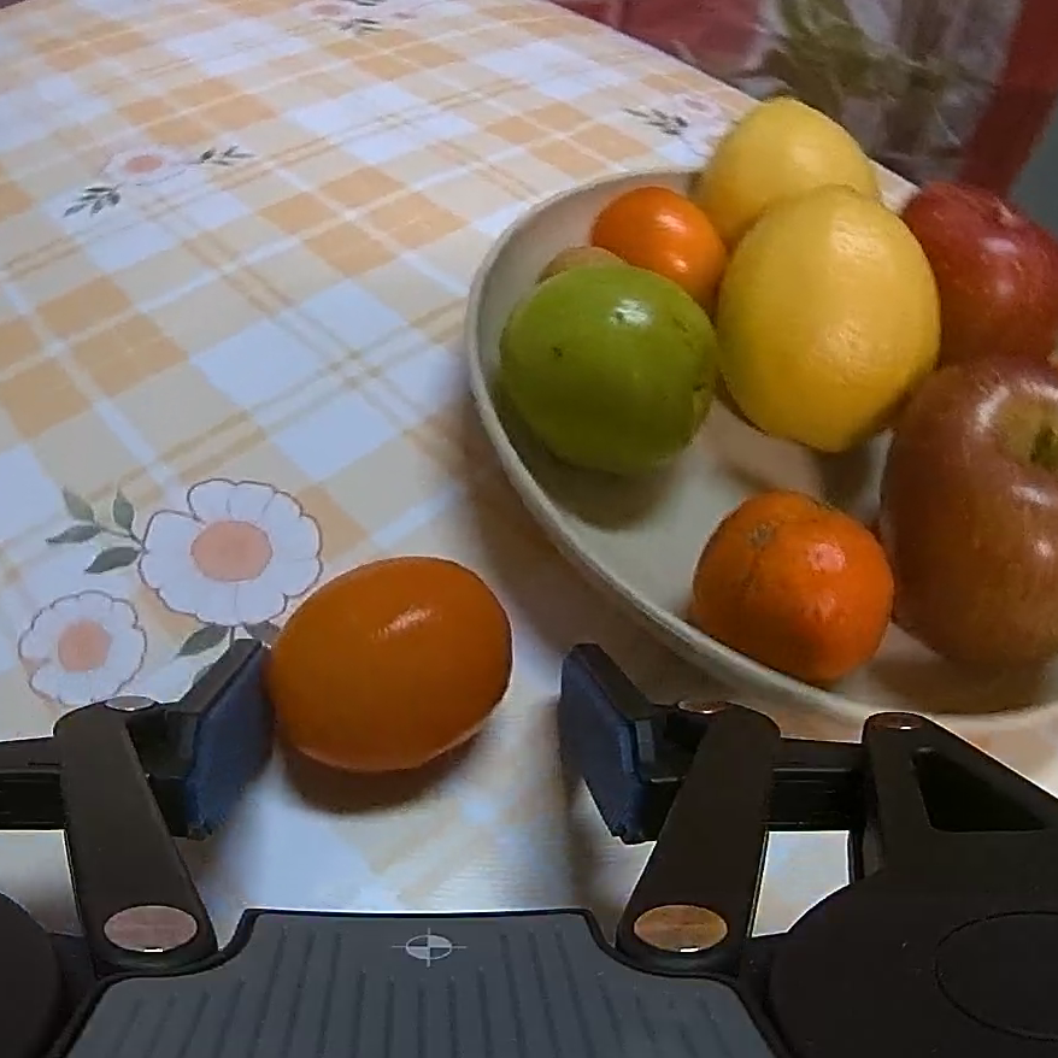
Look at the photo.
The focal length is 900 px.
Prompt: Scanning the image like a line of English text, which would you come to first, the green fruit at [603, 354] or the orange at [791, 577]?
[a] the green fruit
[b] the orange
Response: [a] the green fruit

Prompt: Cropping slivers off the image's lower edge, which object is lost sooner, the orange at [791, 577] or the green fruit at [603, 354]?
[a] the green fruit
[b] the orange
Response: [b] the orange

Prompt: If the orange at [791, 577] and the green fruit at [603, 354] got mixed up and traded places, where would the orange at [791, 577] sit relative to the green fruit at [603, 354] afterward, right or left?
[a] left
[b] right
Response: [a] left

